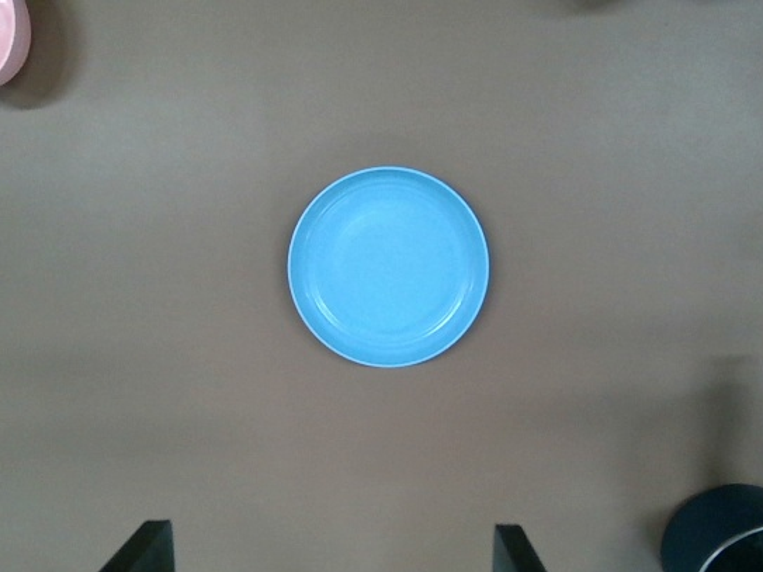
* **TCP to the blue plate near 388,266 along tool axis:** 405 millimeters.
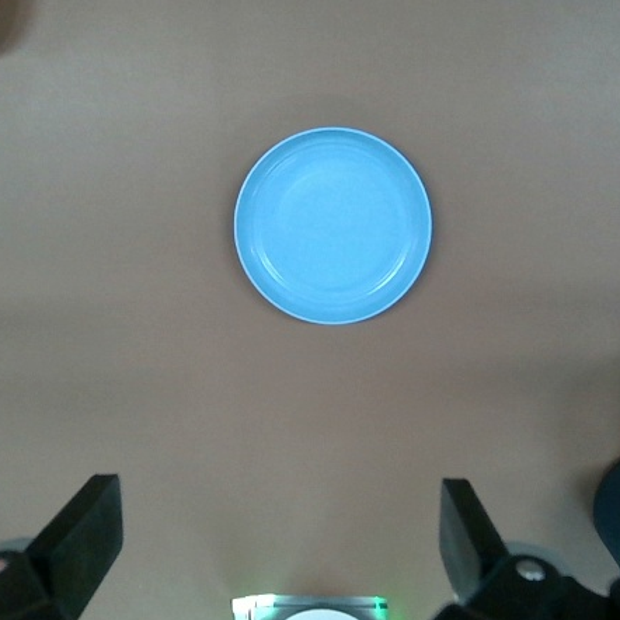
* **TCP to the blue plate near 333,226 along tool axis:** 413 millimeters.
